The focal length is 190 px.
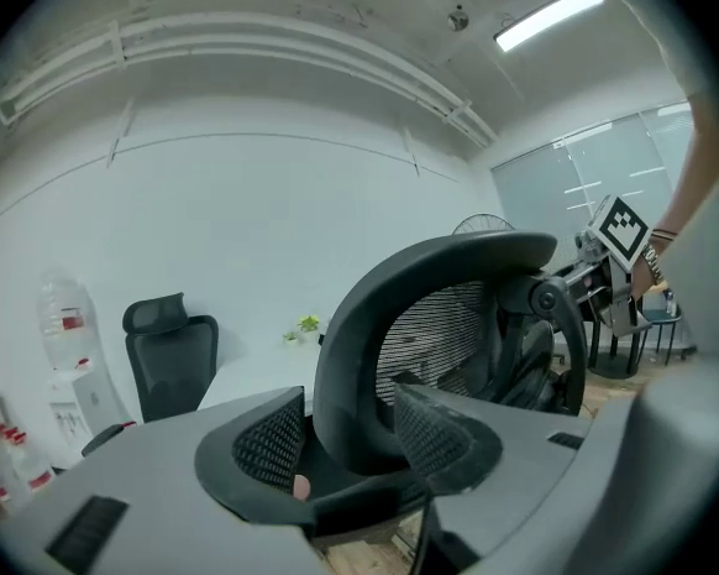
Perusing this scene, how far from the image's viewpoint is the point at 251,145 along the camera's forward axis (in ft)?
3.501

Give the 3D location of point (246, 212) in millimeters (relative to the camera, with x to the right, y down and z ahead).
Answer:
(-708, -485, 1029)

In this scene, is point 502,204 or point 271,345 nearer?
point 271,345

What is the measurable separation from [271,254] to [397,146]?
1.850m

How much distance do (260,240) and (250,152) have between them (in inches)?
27.44

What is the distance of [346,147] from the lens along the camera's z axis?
4.859 ft

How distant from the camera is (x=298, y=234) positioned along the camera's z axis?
1187mm

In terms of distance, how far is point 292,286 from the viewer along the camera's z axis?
1.134 metres

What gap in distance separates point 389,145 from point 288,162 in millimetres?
1206

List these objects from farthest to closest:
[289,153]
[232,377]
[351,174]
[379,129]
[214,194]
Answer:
[379,129] > [351,174] > [289,153] > [214,194] > [232,377]

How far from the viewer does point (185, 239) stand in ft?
2.734

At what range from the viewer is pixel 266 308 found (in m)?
1.038

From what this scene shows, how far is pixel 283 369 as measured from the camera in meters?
0.726

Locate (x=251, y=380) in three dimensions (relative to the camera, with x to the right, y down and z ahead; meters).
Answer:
(-0.429, 0.369, 0.630)

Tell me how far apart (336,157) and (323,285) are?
1.105m

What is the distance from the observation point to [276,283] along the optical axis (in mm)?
1085

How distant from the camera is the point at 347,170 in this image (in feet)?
4.762

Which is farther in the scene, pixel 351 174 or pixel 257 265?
pixel 351 174

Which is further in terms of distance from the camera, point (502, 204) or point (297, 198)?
point (502, 204)

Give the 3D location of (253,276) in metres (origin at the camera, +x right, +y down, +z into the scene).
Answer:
(-0.629, -0.071, 1.022)

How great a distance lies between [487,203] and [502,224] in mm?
1738

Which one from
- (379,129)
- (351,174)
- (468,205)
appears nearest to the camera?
(351,174)

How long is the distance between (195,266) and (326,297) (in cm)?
83.5
